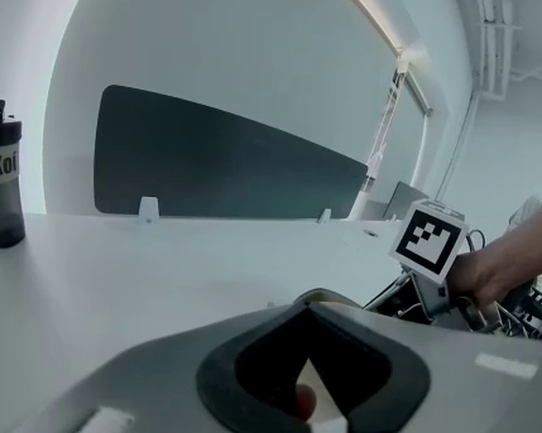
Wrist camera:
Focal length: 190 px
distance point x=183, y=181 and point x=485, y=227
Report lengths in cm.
300 cm

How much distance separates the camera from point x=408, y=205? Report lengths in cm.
105 cm

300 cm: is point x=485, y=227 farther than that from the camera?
No

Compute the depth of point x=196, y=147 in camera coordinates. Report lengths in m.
0.37 m

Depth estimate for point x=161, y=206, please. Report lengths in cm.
39 cm

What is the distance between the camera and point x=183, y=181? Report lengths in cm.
39 cm

